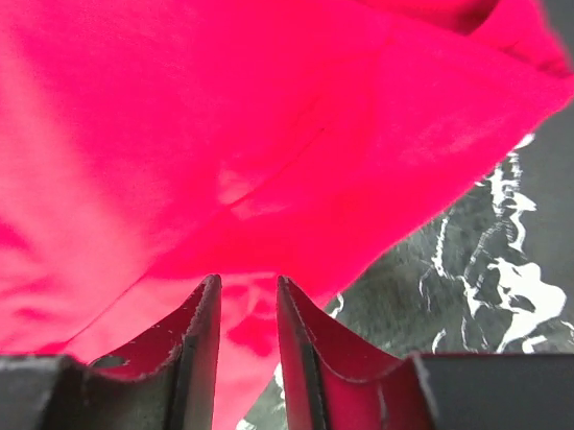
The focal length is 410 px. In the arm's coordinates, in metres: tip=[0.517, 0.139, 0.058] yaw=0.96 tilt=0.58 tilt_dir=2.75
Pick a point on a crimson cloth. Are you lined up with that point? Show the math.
Crimson cloth: pixel (137, 137)
Where the gripper would land: (260, 249)
Error right in the image ≈ -0.054 m
Error up in the image ≈ 0.050 m
Image right, in the arm's axes = (cos(yaw), sin(yaw)) = (cos(0.96), sin(0.96)) = (0.574, 0.819)
Image up, in the arm's axes = (-sin(yaw), cos(yaw)) = (-0.819, 0.574)
Move = error right · image right + error up · image up = -0.054 · (0.574, 0.819) + 0.050 · (-0.819, 0.574) = (-0.072, -0.016) m
Goal = tip + move = (0.517, 0.139) + (-0.072, -0.016) = (0.445, 0.123) m
Length of the move = √((-0.072)² + (-0.016)²) = 0.074 m
Lined up (within 0.02 m)? 0.074 ≥ 0.02, so no
